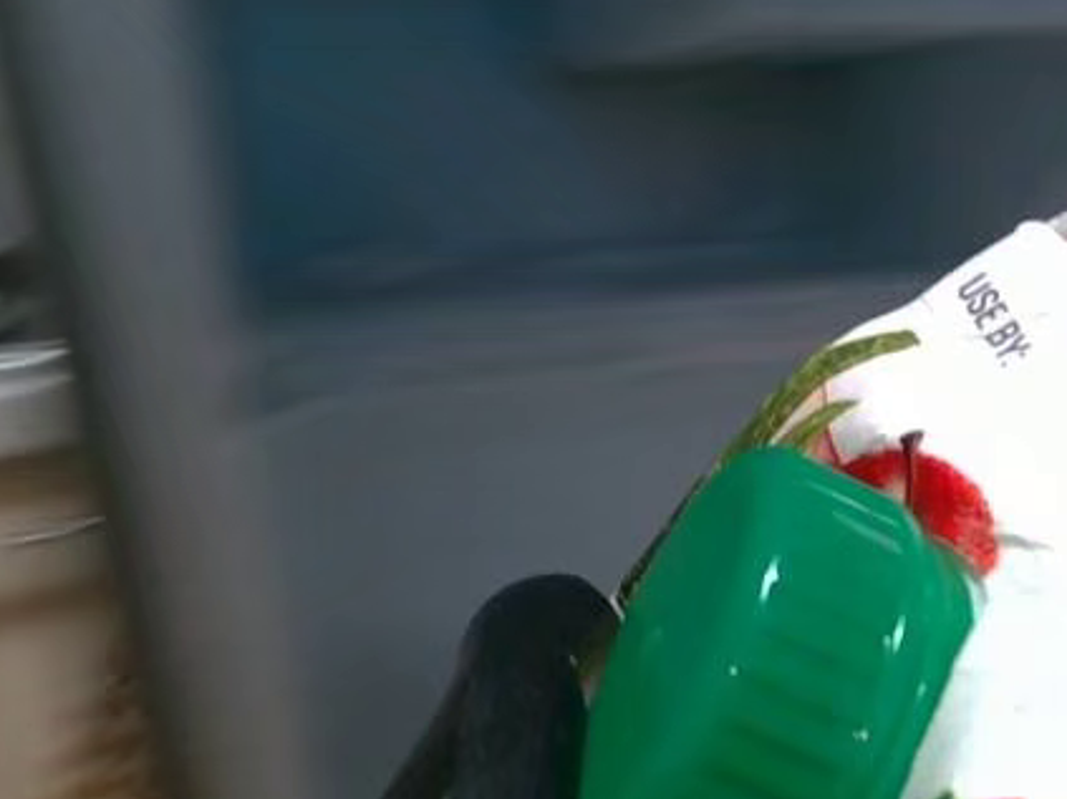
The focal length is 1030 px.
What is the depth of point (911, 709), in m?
0.060
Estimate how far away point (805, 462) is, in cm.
6.5
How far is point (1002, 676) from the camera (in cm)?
6.2
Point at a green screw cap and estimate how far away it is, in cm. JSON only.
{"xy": [775, 686], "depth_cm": 5.9}
